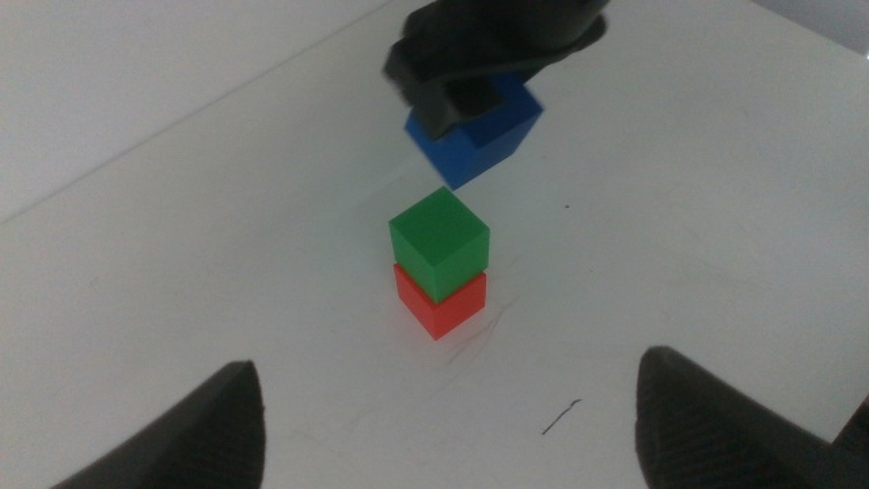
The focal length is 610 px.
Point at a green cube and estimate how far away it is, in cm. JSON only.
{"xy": [439, 232], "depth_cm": 40.4}
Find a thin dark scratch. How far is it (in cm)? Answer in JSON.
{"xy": [575, 402], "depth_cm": 45.0}
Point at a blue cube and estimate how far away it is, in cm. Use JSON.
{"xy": [478, 144], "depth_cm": 30.1}
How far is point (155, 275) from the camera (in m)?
0.549
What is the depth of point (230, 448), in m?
0.101
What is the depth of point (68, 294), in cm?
54.4
